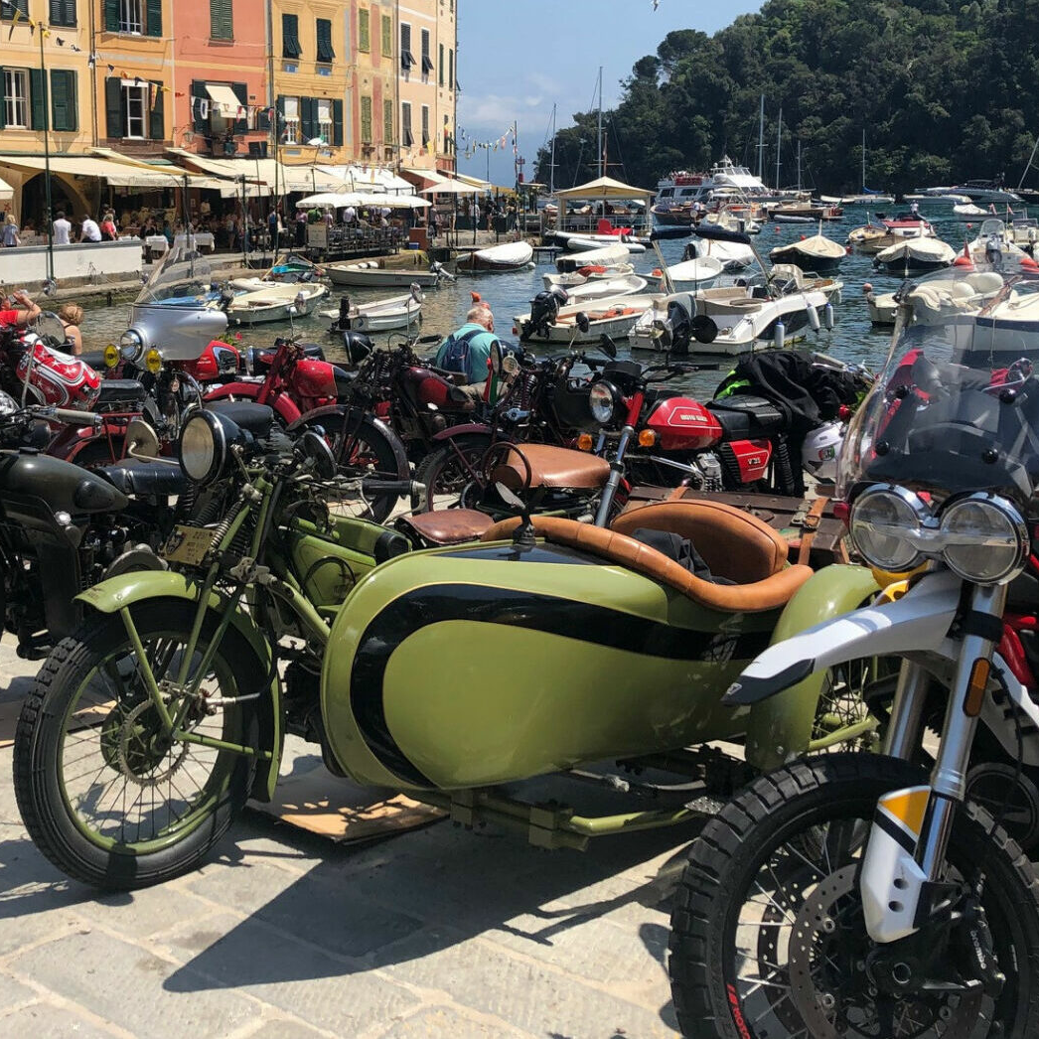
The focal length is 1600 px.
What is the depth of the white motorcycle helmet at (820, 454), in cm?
694.1
